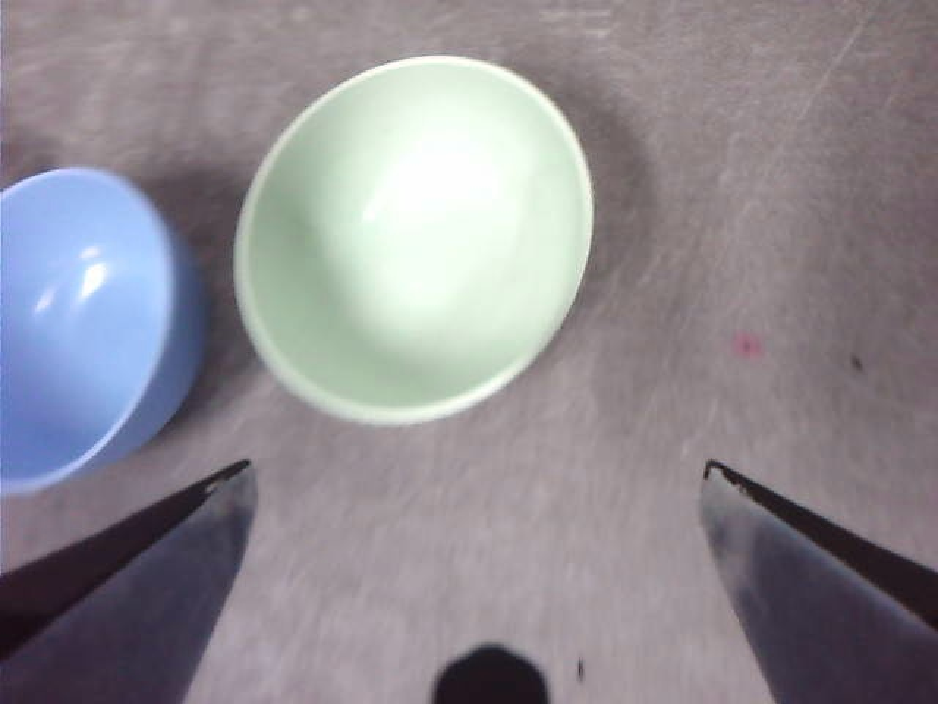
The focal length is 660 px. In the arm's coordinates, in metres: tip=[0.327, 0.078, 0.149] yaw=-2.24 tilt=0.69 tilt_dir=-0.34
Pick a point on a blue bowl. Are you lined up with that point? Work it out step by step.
Blue bowl: at (79, 324)
Going straight down, the gripper lands at: (565, 505)
Error right in the image ~ -0.240 m
Error up in the image ~ 0.088 m
Image right, in the arm's axes = (cos(yaw), sin(yaw)) = (cos(-2.24), sin(-2.24)) = (-0.620, -0.784)
Image up, in the arm's axes = (-sin(yaw), cos(yaw)) = (0.784, -0.620)
Move = error right * image right + error up * image up = -0.240 * (-0.620, -0.784) + 0.088 * (0.784, -0.620) = (0.218, 0.134) m
Target = tip + move = (0.327, 0.078) + (0.218, 0.134) = (0.545, 0.212) m
Distance to move = sqrt(0.218**2 + 0.134**2) = 0.256 m
Lined up (within 0.02 m)? 0.256 >= 0.02, so no
